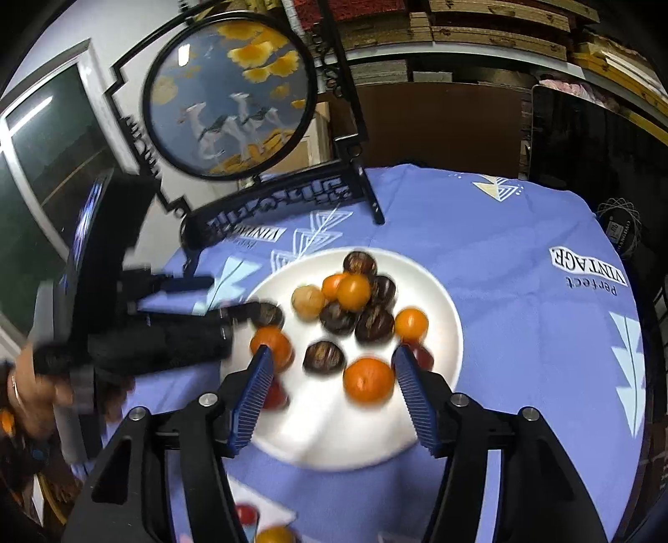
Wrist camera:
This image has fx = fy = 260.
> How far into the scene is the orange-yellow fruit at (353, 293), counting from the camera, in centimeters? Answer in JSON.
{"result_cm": 25.9}
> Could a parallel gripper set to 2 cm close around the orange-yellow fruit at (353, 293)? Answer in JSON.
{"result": false}
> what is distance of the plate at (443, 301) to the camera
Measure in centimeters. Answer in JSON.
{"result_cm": 25.0}
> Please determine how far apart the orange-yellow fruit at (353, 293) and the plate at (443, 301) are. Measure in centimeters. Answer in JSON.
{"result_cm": 9.4}
